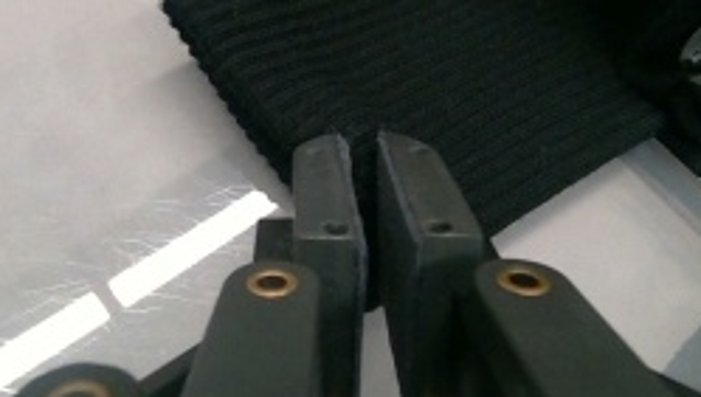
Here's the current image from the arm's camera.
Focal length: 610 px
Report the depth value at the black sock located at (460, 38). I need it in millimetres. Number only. 129
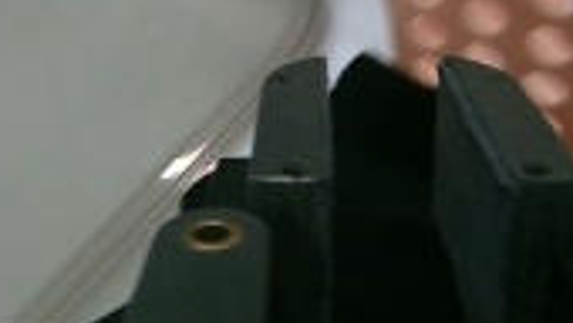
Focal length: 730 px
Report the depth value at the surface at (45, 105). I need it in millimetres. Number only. 224
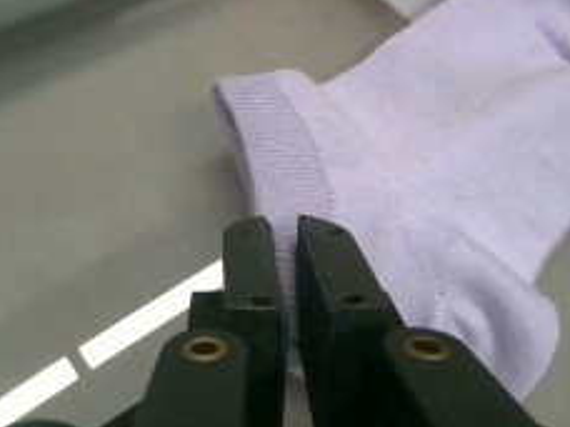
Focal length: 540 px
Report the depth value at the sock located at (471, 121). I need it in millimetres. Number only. 160
